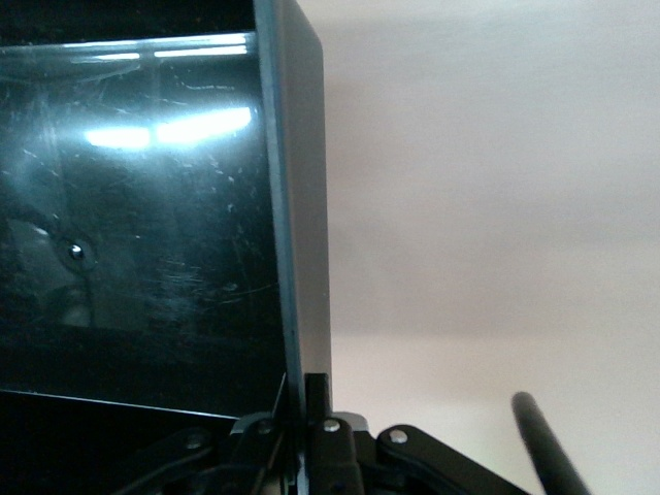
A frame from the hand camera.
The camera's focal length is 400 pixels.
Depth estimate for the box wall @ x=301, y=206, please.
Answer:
0.127m from the camera.
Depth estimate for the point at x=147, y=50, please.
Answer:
0.189m from the camera.
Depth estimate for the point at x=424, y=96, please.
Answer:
0.299m from the camera.
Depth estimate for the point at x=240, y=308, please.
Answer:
0.233m from the camera.
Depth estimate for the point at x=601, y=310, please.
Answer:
0.368m from the camera.
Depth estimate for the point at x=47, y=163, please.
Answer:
0.217m from the camera.
